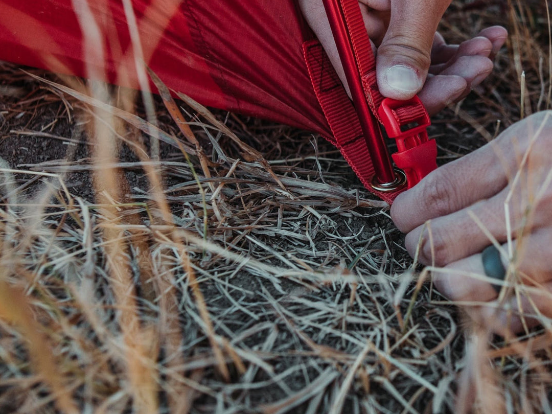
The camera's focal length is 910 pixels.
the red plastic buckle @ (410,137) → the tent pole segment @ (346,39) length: 5.8 cm
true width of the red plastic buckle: 1.8 cm
